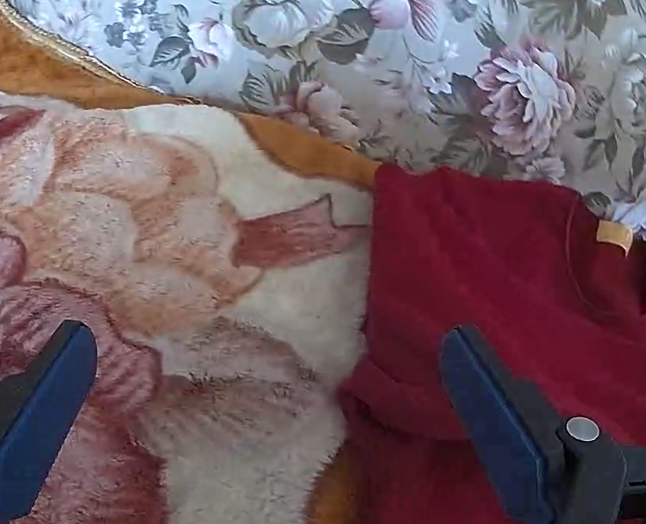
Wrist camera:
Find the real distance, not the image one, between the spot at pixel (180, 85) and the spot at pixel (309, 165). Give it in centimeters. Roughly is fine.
~12cm.
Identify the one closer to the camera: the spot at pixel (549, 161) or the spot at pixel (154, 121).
The spot at pixel (154, 121).
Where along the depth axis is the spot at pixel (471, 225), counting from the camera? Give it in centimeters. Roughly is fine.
~29cm.
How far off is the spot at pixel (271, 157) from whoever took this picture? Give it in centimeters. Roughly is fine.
~29cm.
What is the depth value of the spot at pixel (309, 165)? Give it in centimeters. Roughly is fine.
~30cm.
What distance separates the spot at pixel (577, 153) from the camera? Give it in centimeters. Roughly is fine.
~30cm.
